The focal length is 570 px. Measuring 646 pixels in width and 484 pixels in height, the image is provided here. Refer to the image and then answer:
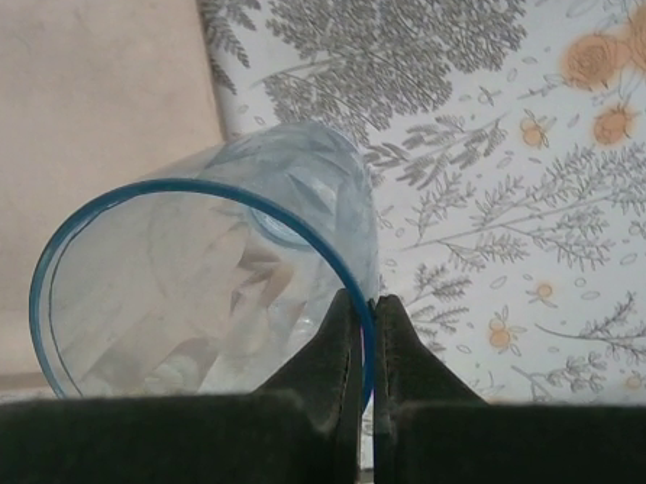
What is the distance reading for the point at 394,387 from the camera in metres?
0.084

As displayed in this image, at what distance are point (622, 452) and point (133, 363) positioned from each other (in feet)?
0.502

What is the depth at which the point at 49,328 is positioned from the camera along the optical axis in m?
0.147

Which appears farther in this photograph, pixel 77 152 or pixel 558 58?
pixel 77 152

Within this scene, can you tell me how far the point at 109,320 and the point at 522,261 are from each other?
0.257 m

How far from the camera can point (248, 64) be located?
337mm

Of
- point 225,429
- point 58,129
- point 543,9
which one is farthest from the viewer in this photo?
point 58,129

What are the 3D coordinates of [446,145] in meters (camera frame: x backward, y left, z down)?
(-0.331, -0.074, -0.057)

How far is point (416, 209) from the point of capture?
13.63 inches

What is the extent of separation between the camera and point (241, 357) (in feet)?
0.594

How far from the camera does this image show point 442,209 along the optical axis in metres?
0.343

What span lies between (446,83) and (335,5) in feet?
0.252

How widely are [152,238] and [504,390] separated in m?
0.281

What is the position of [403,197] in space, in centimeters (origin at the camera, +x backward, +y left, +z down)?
(-34.5, -5.0, -2.7)

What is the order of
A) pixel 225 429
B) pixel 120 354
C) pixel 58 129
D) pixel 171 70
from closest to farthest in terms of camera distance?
pixel 225 429
pixel 120 354
pixel 171 70
pixel 58 129

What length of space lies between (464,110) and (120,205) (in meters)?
0.228

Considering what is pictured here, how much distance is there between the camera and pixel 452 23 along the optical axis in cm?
31.1

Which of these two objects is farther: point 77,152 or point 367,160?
point 77,152

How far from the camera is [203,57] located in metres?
0.336

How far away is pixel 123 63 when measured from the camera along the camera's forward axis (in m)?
0.347

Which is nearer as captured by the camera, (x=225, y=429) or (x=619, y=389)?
(x=225, y=429)

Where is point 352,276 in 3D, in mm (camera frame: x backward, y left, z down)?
(-139, -7, 8)

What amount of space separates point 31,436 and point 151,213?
0.139m
